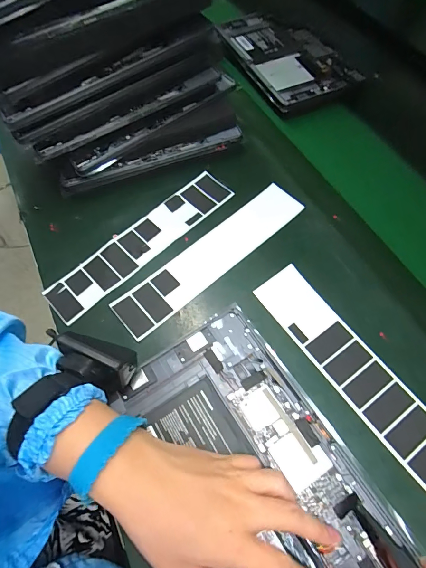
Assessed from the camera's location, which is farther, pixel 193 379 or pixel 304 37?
pixel 304 37

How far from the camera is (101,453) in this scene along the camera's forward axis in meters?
0.22

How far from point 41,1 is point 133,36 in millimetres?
87

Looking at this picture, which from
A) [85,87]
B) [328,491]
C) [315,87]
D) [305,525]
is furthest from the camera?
[315,87]

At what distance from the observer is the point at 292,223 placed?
42.2 cm

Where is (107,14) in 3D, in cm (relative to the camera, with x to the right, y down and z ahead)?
(-10.0, -25.5, 31.2)

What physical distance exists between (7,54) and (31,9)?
44 mm

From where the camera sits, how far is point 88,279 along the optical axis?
39.7 cm

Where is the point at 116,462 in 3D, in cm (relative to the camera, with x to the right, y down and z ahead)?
(-6.7, 12.3, 22.5)

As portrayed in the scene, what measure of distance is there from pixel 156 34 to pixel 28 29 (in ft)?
0.41

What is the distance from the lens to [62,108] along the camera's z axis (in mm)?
362

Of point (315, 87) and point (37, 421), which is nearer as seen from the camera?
point (37, 421)

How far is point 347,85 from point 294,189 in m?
0.21

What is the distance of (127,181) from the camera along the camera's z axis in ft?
1.47

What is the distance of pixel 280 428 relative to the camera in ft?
0.96

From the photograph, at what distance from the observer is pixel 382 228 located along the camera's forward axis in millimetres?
576

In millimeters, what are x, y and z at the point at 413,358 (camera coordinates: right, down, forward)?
(210, 78, 342)

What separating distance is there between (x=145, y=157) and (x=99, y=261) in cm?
15.7

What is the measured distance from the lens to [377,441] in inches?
12.15

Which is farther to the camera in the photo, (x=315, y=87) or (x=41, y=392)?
(x=315, y=87)

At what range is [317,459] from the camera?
28.0 cm

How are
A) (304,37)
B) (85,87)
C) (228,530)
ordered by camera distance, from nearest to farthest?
(228,530), (85,87), (304,37)

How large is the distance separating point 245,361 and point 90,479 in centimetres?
16.3
